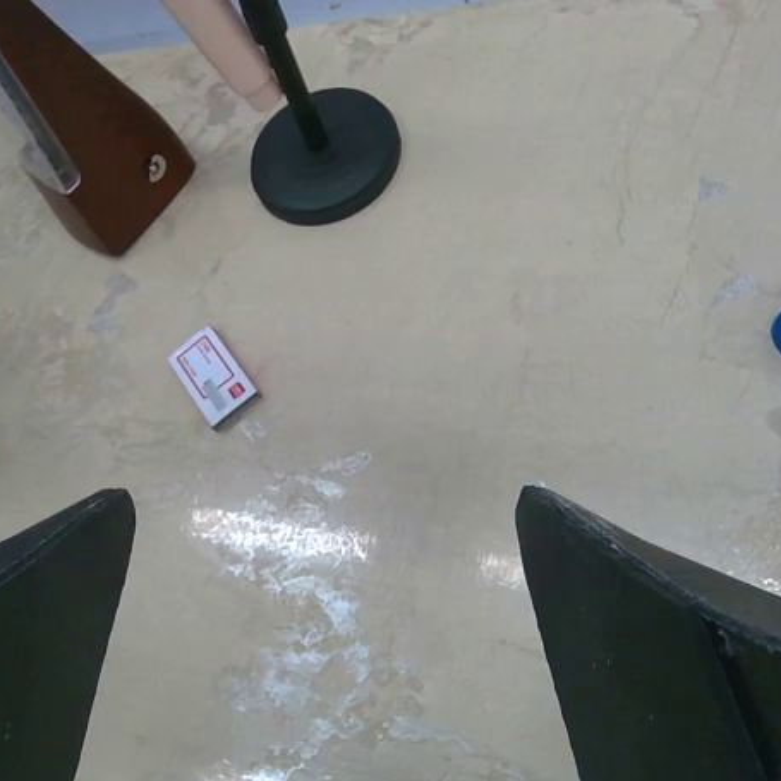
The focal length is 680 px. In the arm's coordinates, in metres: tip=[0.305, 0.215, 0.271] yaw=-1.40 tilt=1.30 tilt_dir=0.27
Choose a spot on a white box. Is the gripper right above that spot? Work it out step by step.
White box: pixel (205, 364)
Where the gripper would land: (475, 628)
Offset right in the picture ~ -0.166 m
Offset up in the picture ~ 0.178 m
Picture right, in the arm's axes = (cos(yaw), sin(yaw)) = (cos(-1.40), sin(-1.40)) = (0.170, -0.985)
Picture up, in the arm's axes = (-sin(yaw), cos(yaw)) = (0.985, 0.170)
Move = offset right * picture right + offset up * picture up = -0.166 * (0.170, -0.985) + 0.178 * (0.985, 0.170) = (0.147, 0.194) m
Goal = tip + move = (0.305, 0.215) + (0.147, 0.194) = (0.452, 0.409) m
Distance to move = sqrt(0.147**2 + 0.194**2) = 0.243 m
Lined up (within 0.02 m)? 0.243 >= 0.02, so no
